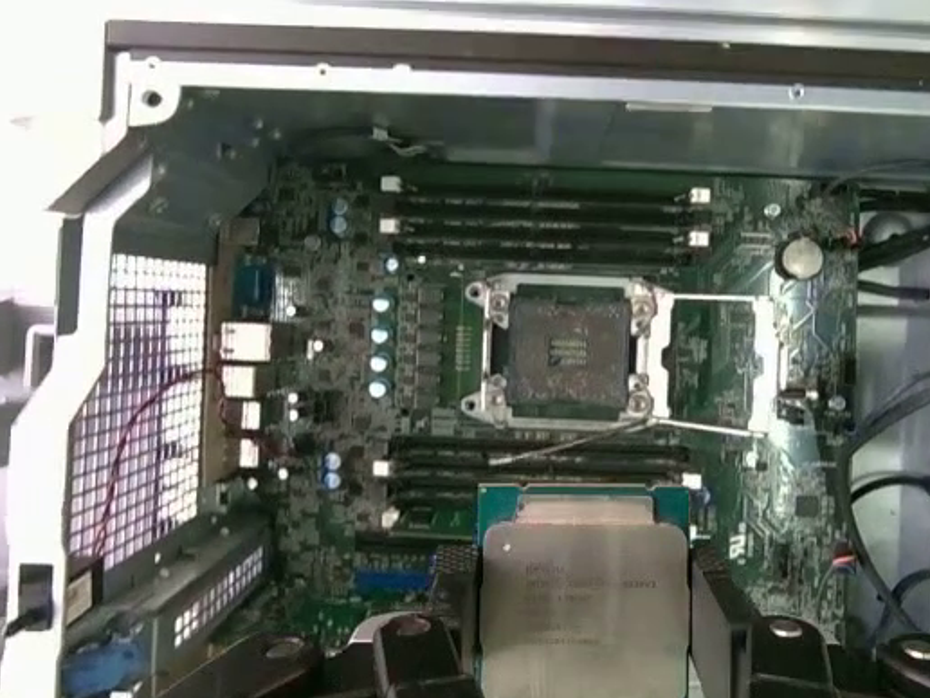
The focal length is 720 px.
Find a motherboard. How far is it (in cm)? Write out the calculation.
Location: (474, 316)
Edges: (261, 403), (851, 392)
Size in pixels = √((851 - 261)² + (403 - 392)²) = 590 px
Physical size ≈ 28.9 cm
Distance = focal length · physical size / size in pixels = 720 · 28.9 / 590 = 35.3 cm
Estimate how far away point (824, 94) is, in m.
0.207
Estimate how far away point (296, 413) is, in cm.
34.2
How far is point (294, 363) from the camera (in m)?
0.352
